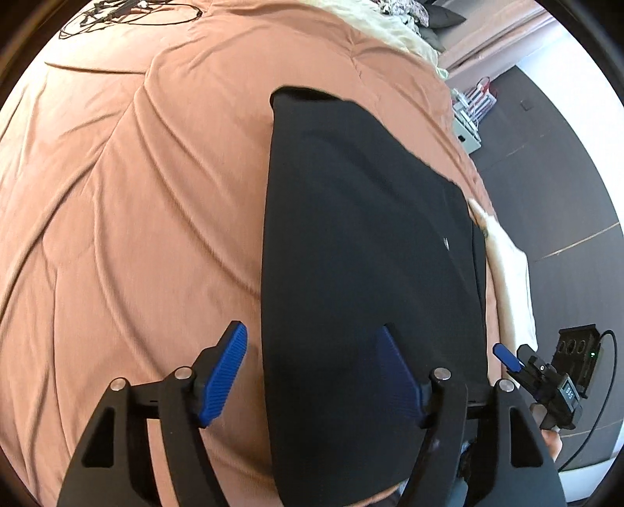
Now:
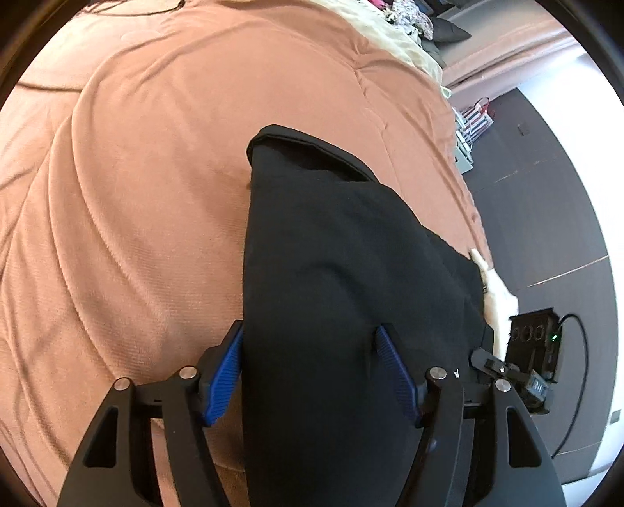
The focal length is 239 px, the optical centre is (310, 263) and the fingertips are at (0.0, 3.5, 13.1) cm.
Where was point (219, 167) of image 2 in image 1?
[251, 114]
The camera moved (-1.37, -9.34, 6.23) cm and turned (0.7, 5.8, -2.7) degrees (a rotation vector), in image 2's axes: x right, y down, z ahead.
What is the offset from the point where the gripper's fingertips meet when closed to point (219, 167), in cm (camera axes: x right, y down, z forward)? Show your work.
In image 1: (251, 114)
Lens distortion: too large to triangulate
Depth ≈ 14.7 cm
Right of the camera ≈ -6.3 cm
Down from the camera ≈ -6.6 cm
From the fingertips = (right, down, depth) - fingertips = (-6.3, -6.6, 14.7) - (0.0, 3.5, 13.1) = (-6.3, -10.1, 1.6) cm
Would the fingertips close on that exact spot? no
